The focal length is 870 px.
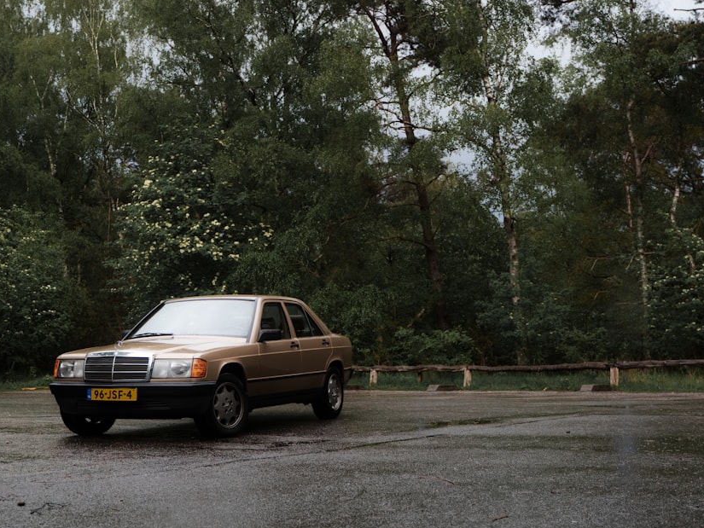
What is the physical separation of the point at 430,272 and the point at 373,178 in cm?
558

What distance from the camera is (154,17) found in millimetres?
36017

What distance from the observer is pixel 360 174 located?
30.5m

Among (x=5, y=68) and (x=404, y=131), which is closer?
(x=404, y=131)

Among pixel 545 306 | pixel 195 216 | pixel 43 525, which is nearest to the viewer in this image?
pixel 43 525

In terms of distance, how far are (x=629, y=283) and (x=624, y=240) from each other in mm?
4647

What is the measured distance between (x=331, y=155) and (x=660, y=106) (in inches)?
443

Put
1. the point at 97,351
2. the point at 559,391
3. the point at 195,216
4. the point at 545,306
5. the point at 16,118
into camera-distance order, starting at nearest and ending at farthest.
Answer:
1. the point at 97,351
2. the point at 559,391
3. the point at 545,306
4. the point at 195,216
5. the point at 16,118

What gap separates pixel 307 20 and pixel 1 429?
28980 mm

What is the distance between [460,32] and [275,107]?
886 cm

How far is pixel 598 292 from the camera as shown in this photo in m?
35.3

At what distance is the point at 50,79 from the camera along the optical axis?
4669 cm

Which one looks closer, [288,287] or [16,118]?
[288,287]

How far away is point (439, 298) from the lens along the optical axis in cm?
3379

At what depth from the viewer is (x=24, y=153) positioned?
45538mm

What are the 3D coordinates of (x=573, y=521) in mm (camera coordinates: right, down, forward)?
(1234, 1439, 4909)

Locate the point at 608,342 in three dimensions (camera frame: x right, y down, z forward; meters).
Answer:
(8.55, 2.62, 29.44)

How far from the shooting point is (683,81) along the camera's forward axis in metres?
28.3

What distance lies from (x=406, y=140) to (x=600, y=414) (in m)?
20.4

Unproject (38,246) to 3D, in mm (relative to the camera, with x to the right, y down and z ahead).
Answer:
(-12971, -708, 35866)

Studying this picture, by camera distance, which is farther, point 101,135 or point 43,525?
point 101,135

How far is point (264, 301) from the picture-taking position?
11437mm

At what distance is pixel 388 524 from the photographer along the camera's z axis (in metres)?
4.93
